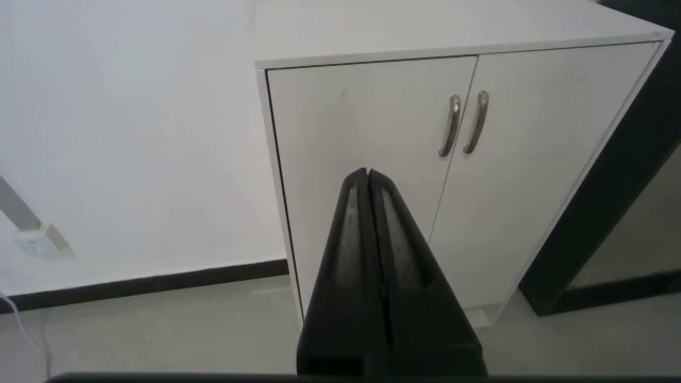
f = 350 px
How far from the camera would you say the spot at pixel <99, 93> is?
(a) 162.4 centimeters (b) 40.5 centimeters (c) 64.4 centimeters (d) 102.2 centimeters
(c) 64.4 centimeters
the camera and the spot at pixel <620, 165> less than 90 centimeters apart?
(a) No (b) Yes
(b) Yes
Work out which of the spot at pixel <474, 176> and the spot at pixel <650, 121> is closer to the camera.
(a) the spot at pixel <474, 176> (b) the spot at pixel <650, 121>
(a) the spot at pixel <474, 176>
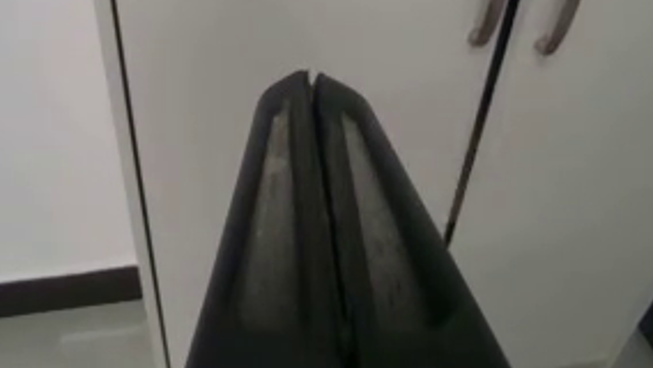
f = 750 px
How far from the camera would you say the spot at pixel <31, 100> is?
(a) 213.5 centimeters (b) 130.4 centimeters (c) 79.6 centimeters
(c) 79.6 centimeters
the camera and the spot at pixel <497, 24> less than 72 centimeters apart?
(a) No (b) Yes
(b) Yes
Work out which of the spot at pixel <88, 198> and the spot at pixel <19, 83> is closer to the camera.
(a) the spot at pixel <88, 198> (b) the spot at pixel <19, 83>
(b) the spot at pixel <19, 83>
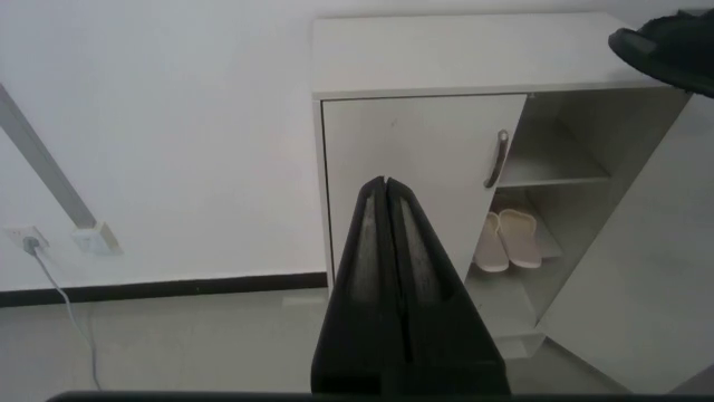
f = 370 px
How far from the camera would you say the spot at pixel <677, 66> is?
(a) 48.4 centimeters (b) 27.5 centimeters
(b) 27.5 centimeters
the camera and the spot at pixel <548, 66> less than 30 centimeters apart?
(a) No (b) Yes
(a) No
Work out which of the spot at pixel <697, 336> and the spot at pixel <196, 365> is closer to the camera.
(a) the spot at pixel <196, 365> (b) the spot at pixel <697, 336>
(b) the spot at pixel <697, 336>
